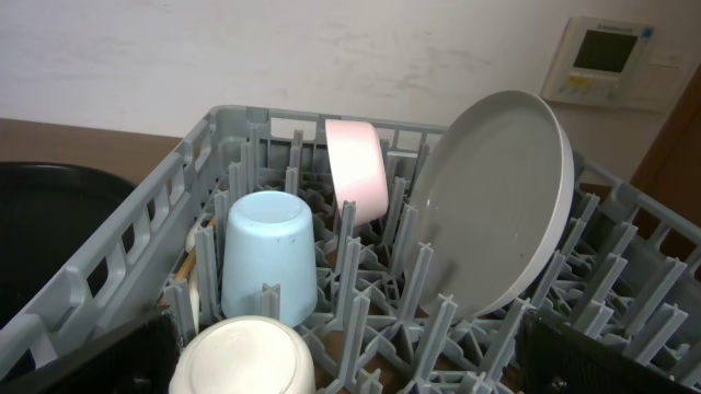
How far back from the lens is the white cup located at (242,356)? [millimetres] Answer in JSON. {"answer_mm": 147}
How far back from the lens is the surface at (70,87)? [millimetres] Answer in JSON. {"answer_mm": 578}
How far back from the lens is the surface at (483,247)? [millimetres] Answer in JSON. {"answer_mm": 278}
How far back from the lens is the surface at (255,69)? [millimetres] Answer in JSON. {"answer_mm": 569}
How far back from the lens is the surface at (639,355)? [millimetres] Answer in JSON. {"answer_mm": 259}
